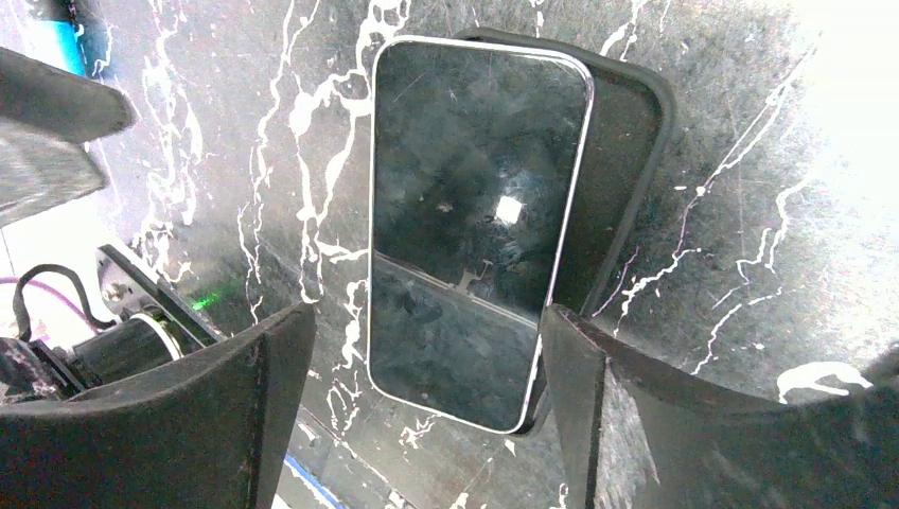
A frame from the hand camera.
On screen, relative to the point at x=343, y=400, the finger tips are higher.
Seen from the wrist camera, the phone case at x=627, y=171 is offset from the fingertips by 2.5 inches to the right.
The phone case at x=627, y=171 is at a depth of 5.6 inches.
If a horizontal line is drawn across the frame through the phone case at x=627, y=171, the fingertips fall below it.
